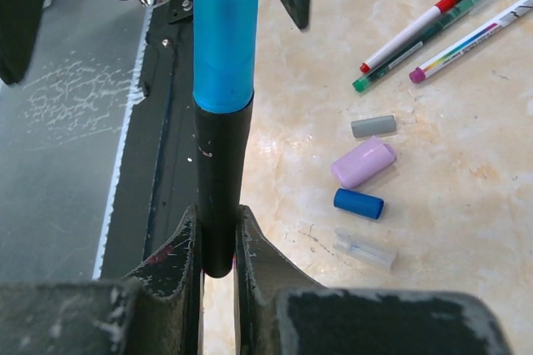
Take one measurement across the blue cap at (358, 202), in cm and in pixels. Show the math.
True span ~ 3.3 cm
Opposite edges: (334, 195), (382, 210)
Apparent span = sqrt((382 - 334)**2 + (210 - 195)**2) = 50 px
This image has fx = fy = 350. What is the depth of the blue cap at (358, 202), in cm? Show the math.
Distance from the camera = focal length * true span / apparent span = 350 * 3.3 / 50 = 23.1 cm
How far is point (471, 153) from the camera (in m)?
0.232
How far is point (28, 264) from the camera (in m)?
0.411
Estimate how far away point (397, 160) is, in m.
0.254
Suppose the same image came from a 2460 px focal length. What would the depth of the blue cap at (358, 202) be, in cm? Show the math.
Distance from the camera = focal length * true span / apparent span = 2460 * 3.3 / 50 = 162.4 cm
